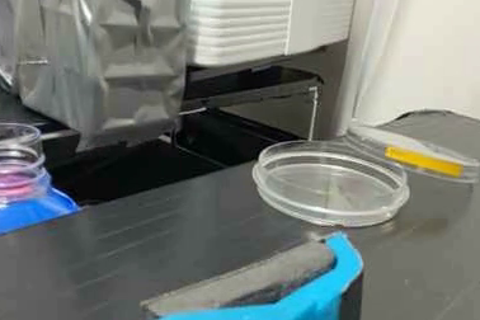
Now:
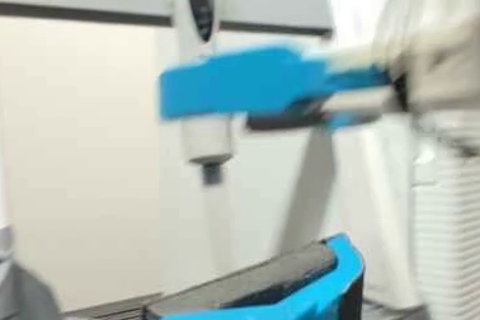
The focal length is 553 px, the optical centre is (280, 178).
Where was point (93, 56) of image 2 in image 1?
out of view
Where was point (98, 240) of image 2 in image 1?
out of view
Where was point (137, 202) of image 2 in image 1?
out of view
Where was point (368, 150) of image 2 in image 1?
out of view
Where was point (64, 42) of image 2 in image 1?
out of view
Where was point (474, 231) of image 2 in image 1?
out of view
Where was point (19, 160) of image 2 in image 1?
out of view
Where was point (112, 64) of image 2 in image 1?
out of view
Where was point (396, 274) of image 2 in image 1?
out of view
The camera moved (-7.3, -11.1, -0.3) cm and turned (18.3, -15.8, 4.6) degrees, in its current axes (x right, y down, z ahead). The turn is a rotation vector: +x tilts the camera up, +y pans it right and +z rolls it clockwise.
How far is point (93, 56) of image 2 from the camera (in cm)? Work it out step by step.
Same point in image 1: out of view, so can't triangulate
Depth by eye ≈ 95.6 cm
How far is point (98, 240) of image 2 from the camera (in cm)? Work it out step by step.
Same point in image 1: out of view, so can't triangulate
Depth by eye ≈ 94.2 cm
